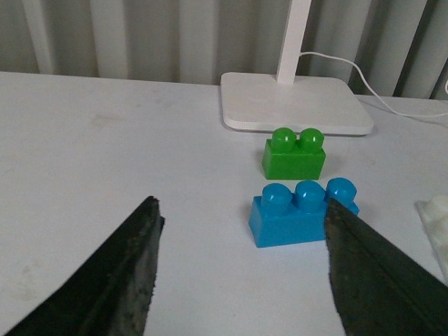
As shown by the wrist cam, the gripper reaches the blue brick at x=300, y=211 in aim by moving down.
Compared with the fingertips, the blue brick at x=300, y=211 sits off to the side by 8 cm to the right.
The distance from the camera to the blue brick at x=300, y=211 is 33 cm.
